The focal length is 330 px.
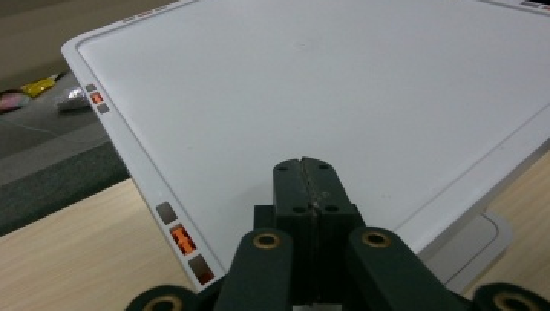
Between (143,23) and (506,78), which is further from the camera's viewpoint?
(143,23)

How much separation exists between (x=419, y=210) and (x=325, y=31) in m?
0.160

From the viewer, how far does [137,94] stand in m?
0.185

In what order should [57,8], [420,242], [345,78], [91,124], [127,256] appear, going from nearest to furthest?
[420,242], [345,78], [127,256], [57,8], [91,124]

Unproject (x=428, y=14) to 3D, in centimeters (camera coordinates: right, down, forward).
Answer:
(10.2, -9.4, 22.4)

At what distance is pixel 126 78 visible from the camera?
0.197 meters

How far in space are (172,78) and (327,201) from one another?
14.5cm

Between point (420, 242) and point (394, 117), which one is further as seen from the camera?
point (394, 117)

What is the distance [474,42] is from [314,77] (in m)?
0.096

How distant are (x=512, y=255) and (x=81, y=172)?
1515 millimetres

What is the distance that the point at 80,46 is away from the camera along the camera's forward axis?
234 mm

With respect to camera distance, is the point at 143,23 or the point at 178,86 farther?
the point at 143,23

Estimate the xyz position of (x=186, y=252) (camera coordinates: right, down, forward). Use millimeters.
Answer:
(-25, 27, 92)

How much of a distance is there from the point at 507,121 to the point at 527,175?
0.773 ft

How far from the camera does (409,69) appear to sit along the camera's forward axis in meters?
0.180

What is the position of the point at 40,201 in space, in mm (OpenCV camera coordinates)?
(-928, 182, 1290)

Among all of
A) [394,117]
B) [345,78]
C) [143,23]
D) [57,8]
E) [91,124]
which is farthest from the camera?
[91,124]

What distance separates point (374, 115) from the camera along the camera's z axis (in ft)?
0.502

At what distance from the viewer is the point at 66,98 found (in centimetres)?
178.0

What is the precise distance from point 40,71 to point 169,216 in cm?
155.3

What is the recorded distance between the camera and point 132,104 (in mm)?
177

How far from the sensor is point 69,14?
4.134ft

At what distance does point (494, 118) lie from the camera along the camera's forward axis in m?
0.136
